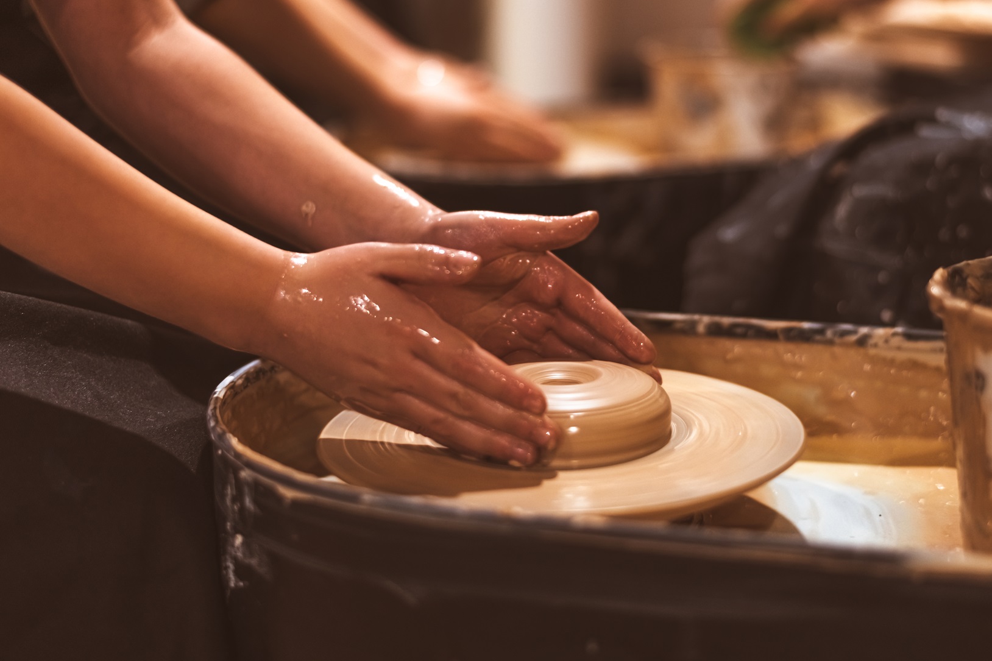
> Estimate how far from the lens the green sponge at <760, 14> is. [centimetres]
161.6
